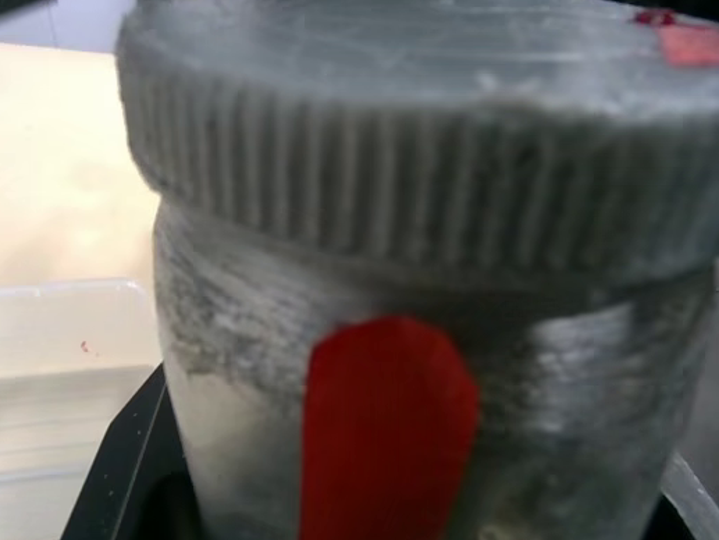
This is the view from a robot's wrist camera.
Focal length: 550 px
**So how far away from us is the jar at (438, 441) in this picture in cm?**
about 5.4 centimetres

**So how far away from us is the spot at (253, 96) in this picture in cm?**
about 4.5 centimetres

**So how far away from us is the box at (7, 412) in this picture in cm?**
about 20.5 centimetres

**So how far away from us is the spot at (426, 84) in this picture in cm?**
about 4.7 centimetres

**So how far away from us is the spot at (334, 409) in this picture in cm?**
about 5.4 centimetres

